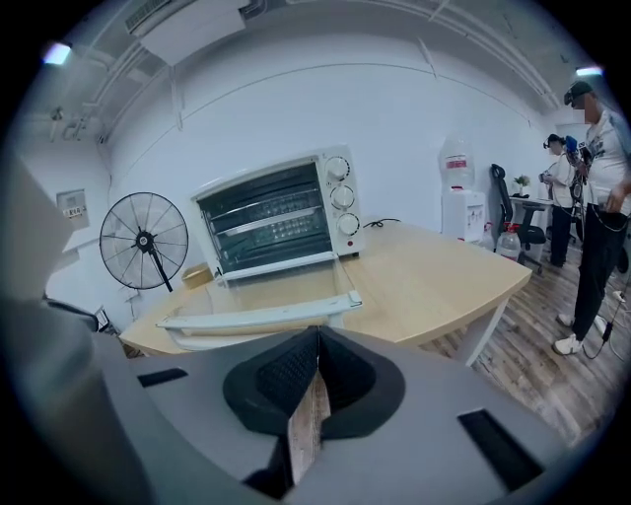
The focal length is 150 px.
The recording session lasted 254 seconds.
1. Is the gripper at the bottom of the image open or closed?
The gripper appears to be closed or very nearly closed.
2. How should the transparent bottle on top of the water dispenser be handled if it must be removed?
It should be gripped firmly, lifted straight up and kept upright to avoid spilling any water.
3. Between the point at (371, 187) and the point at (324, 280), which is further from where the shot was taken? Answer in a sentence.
The point at (371, 187) is the farther one.
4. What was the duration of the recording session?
The recording session lasted 254 seconds.
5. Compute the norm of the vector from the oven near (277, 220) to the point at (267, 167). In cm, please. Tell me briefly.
~13.0 centimeters
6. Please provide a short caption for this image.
Wrist-camera view of a room with a tabletop appliance
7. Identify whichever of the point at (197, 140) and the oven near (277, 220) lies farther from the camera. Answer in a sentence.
The point at (197, 140) is deeper.
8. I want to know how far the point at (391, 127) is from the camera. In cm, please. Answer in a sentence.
That's 95.4 centimeters.
